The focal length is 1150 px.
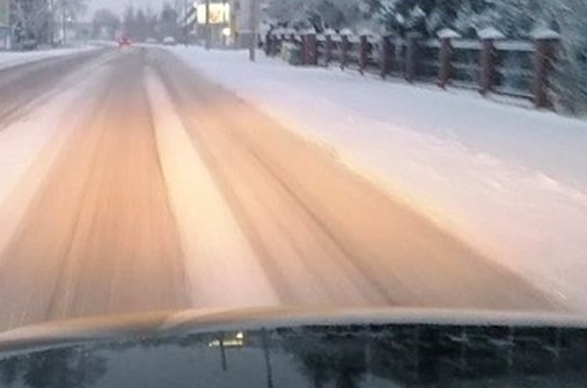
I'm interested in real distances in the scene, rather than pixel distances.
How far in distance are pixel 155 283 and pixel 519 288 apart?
2499mm

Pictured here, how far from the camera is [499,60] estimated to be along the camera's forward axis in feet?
94.1

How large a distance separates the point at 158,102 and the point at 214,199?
1672cm

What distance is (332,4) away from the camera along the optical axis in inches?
2648

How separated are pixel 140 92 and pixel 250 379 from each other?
99.4ft

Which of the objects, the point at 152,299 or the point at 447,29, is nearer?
the point at 152,299

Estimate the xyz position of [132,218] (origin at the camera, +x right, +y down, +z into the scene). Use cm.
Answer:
(-151, 23, 1074)

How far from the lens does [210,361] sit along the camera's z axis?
3608 millimetres

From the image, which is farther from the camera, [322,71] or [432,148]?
[322,71]

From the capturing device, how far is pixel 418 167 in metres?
14.9

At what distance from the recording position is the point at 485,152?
652 inches

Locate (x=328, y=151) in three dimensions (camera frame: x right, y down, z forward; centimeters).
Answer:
(51, -64, 1732)

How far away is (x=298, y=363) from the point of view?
363 cm

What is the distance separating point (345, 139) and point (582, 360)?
1499 cm

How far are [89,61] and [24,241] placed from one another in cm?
5820

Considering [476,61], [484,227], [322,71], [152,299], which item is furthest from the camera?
[322,71]

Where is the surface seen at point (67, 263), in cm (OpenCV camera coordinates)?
(-169, 53, 854)

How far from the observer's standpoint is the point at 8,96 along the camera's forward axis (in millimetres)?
30427

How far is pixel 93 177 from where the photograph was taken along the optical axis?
13.6 m

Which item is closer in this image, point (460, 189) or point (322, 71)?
point (460, 189)

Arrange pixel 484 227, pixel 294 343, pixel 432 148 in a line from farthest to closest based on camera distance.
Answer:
pixel 432 148 → pixel 484 227 → pixel 294 343

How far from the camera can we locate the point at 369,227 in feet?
35.0

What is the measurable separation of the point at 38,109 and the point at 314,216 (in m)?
15.6
